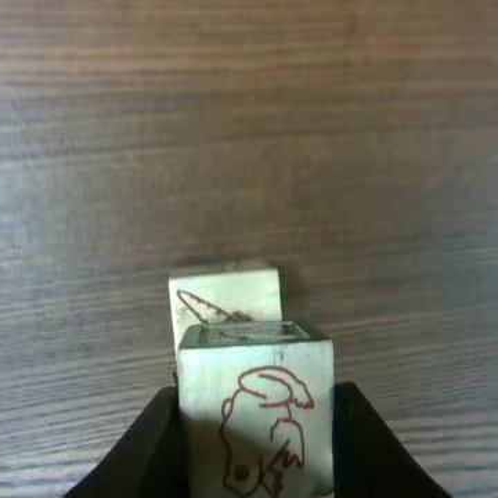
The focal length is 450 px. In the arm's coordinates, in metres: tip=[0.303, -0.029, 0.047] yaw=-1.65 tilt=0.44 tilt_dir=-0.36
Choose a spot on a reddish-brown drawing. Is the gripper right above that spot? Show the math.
Reddish-brown drawing: pixel (270, 393)
Where the gripper would land: (261, 409)
Error right in the picture ≈ 0.000 m
Error up in the picture ≈ 0.008 m
Picture right, in the arm's axes = (cos(yaw), sin(yaw)) = (cos(-1.65), sin(-1.65)) = (-0.079, -0.997)
Picture up, in the arm's axes = (-sin(yaw), cos(yaw)) = (0.997, -0.079)
Move = error right · picture right + error up · picture up = 0.000 · (-0.079, -0.997) + 0.008 · (0.997, -0.079) = (0.008, -0.001) m
New position = tip + move = (0.303, -0.029) + (0.008, -0.001) = (0.311, -0.030) m
Length of the move = √(0.008² + (-0.001)²) = 0.008 m
Lined up (within 0.02 m)? 0.008 < 0.02, so yes
